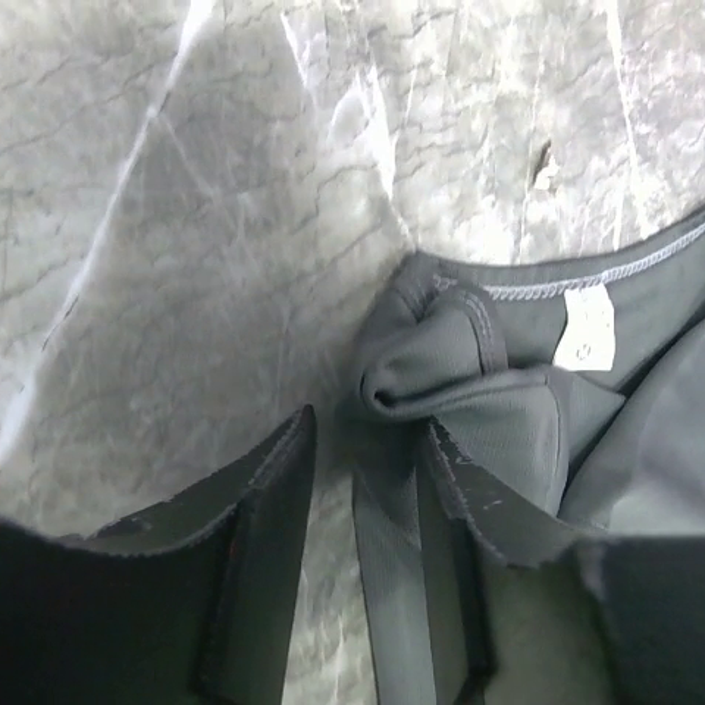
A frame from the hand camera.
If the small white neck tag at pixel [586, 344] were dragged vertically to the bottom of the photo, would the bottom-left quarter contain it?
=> no
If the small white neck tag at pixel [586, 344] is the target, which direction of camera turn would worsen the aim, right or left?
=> left
